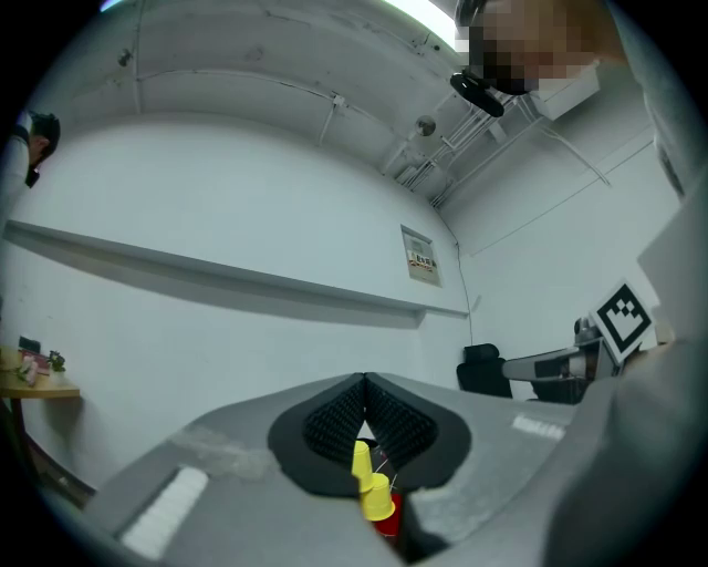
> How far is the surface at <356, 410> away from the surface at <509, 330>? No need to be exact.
Approximately 174 cm.
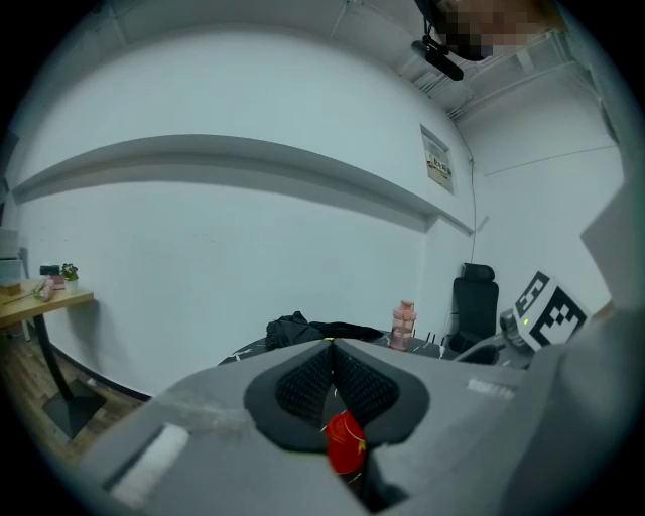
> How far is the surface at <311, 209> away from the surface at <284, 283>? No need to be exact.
Approximately 39 cm.
